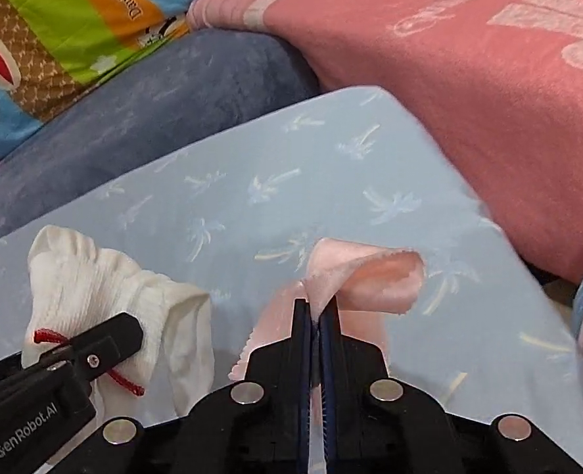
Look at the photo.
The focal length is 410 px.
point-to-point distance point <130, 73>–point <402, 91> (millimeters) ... 692
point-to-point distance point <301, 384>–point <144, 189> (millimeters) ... 420
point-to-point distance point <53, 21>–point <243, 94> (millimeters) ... 508
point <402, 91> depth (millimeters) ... 478
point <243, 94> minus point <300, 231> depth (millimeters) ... 363
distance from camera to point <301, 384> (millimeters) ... 89
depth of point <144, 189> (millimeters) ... 460
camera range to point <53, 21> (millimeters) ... 707
